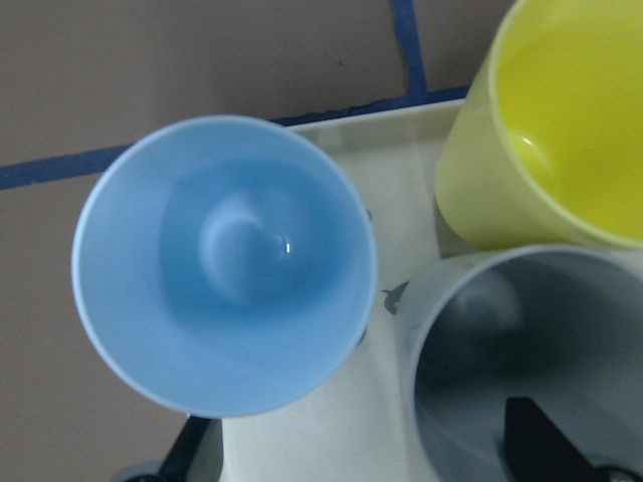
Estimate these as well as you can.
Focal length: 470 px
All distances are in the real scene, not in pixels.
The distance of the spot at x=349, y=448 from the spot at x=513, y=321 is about 9 cm.
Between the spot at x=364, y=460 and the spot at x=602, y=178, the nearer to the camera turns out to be the spot at x=602, y=178.
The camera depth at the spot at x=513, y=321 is 20 cm.
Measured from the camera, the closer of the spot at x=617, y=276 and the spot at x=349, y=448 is the spot at x=617, y=276.
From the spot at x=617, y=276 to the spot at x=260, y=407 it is 10 cm.
